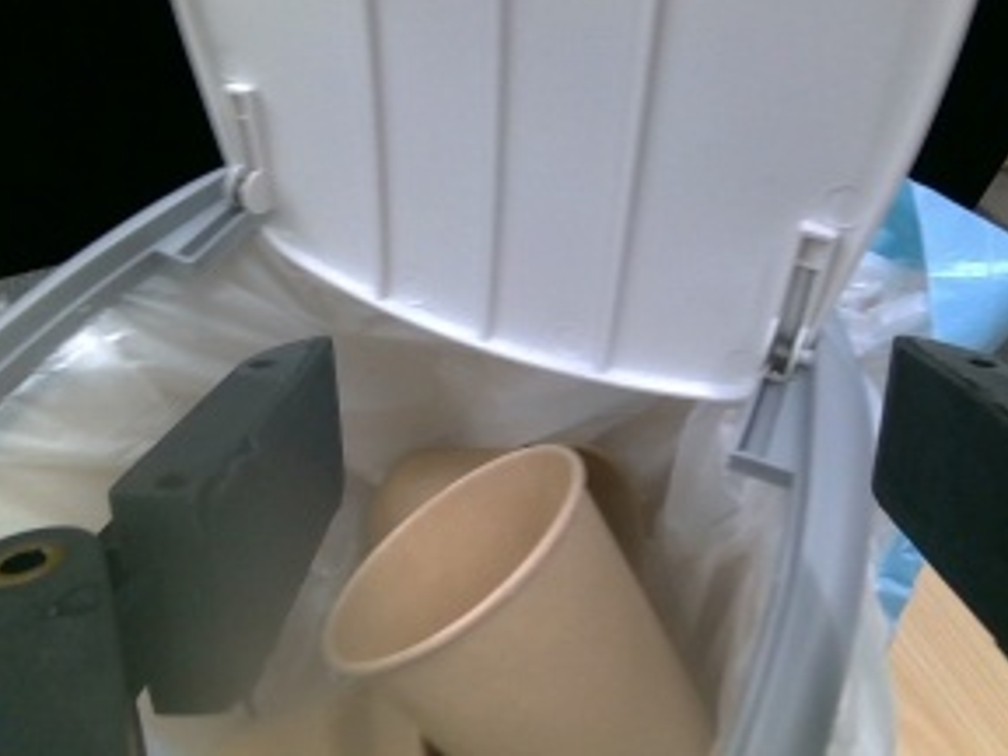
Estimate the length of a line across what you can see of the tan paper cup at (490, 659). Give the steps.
Real span: about 5.8 cm
Edge pixels: (401, 704), (637, 588)
Span in pixels = sqrt((637 - 401)^2 + (704 - 588)^2) = 263 px
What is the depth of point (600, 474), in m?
0.25
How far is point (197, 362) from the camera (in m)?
0.21
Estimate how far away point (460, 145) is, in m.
0.17
